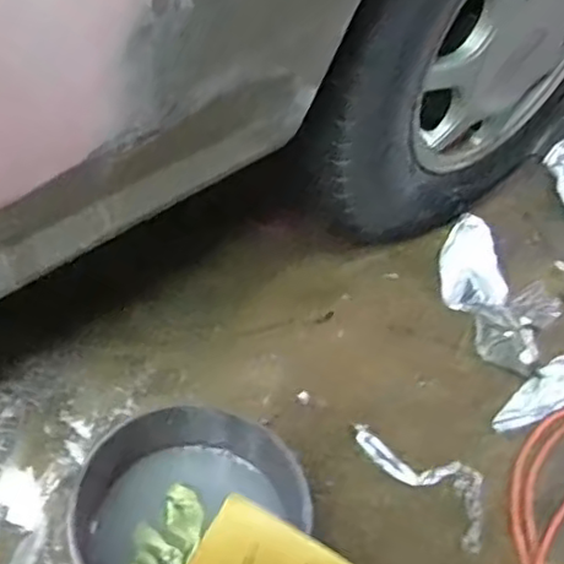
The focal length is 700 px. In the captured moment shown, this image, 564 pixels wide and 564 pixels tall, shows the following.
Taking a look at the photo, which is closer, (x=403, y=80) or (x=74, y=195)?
(x=74, y=195)

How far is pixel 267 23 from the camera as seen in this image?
0.609 metres

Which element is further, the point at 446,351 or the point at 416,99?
the point at 446,351

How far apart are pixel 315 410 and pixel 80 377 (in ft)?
1.133

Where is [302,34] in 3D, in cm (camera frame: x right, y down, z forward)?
(1.7, -22.0, 64.9)

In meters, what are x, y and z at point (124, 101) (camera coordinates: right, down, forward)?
(-0.125, -0.142, 0.555)

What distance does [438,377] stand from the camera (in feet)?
3.432

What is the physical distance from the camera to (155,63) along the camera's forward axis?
54.7 cm

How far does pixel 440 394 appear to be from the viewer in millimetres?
1029

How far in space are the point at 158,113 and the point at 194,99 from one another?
38 millimetres

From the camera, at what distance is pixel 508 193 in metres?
1.249

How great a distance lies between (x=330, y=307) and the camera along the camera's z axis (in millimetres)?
1091

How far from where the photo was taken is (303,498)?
0.666 metres

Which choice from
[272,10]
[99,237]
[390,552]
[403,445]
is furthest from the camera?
[403,445]

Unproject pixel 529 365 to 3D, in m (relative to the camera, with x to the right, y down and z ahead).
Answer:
(0.355, 0.124, 1.041)

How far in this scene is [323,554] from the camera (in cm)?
52.1

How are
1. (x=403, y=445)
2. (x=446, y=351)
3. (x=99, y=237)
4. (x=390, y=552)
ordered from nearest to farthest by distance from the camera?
1. (x=99, y=237)
2. (x=390, y=552)
3. (x=403, y=445)
4. (x=446, y=351)

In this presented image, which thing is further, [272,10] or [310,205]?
[310,205]

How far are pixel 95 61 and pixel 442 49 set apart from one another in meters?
0.522

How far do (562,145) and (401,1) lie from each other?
66.8 centimetres

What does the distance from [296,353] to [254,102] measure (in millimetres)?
459

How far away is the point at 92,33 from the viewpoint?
0.497 m

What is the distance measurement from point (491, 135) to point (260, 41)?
0.611 meters
